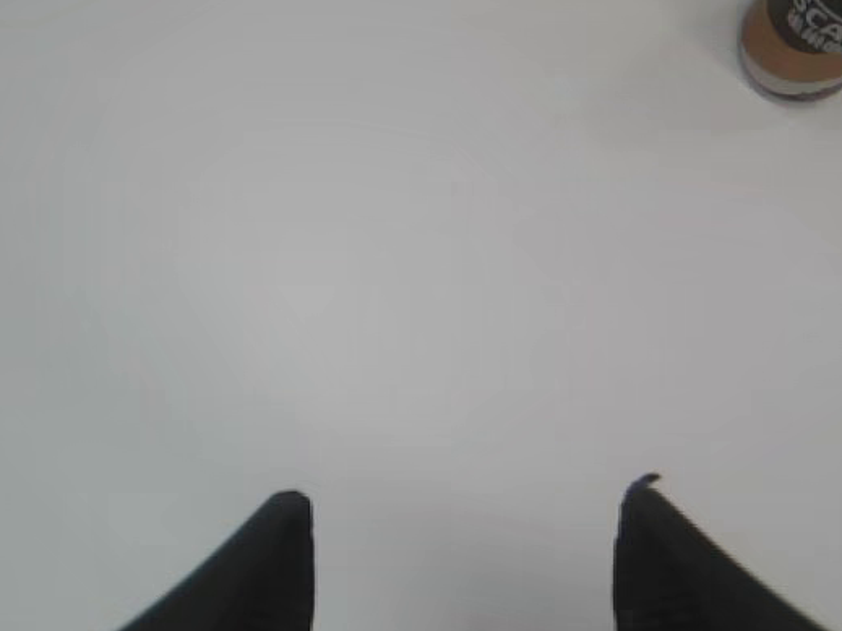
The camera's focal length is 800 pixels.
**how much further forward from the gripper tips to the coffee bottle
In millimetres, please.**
~233 mm

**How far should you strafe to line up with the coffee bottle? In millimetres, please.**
Right: 137 mm

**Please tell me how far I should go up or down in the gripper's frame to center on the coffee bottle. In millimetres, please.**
Up: 72 mm

